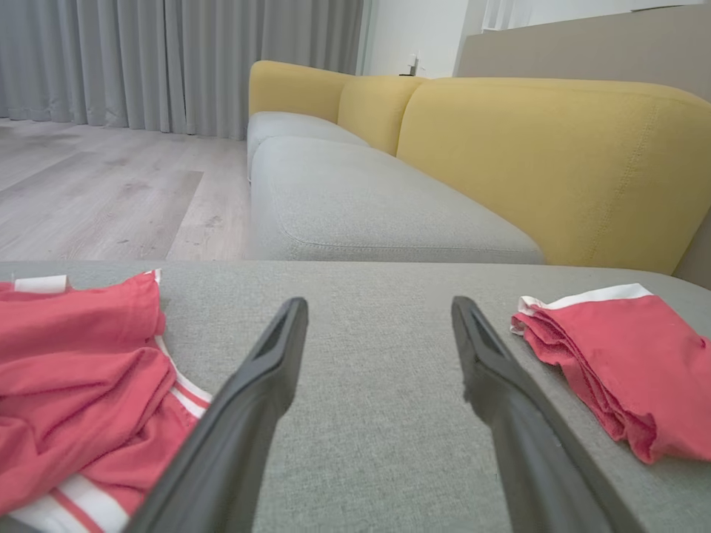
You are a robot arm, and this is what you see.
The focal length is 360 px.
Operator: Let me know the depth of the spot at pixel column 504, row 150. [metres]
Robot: Roughly 0.939 metres from the viewpoint.
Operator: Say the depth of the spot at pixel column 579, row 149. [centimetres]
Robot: Roughly 71.6 centimetres from the viewpoint.
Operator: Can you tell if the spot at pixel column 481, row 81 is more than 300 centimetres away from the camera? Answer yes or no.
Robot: no
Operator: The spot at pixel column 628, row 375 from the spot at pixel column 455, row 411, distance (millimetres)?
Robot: They're about 122 millimetres apart.
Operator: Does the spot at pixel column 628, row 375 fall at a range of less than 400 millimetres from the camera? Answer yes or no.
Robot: yes
